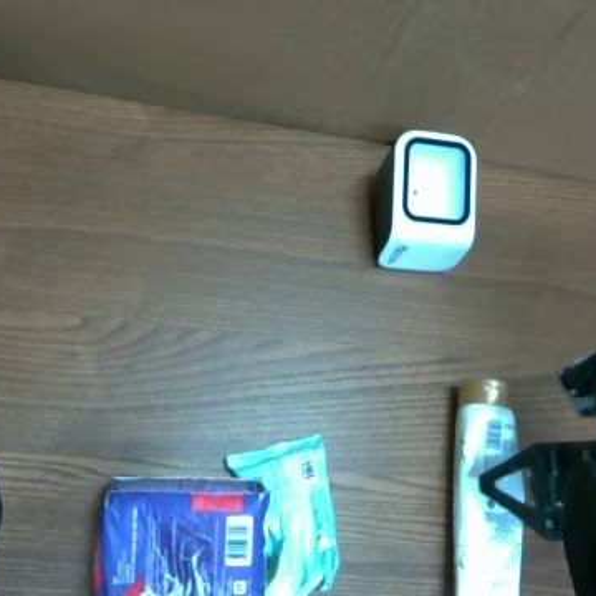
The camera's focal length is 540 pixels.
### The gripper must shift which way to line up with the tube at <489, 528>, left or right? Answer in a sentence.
For alignment with the tube at <489, 528>, the direction of travel is right.

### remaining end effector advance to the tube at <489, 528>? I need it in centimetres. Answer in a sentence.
The approach depth from the fingertips to the tube at <489, 528> is about 25.1cm.

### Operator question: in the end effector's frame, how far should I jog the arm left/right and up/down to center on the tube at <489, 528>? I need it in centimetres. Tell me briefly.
Go 18.3cm right and 30.2cm down.

